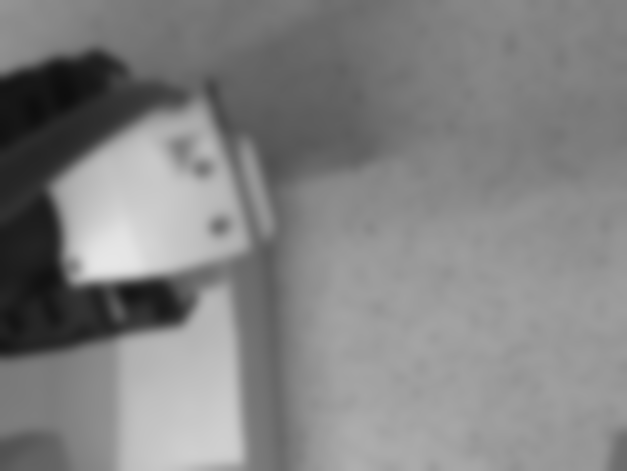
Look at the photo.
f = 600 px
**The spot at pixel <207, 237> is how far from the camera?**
About 7.9 in.

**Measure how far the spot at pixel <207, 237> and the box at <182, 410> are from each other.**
About 5.4 in.

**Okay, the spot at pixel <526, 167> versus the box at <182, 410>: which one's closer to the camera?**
The spot at pixel <526, 167>.

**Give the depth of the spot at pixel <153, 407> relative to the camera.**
About 12.2 in.

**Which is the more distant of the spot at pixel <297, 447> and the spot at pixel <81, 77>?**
The spot at pixel <297, 447>.

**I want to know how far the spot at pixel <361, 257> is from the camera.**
About 10.8 in.

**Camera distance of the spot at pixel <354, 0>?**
About 12.1 in.

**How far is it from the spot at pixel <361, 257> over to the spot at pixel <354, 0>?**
About 5.3 in.

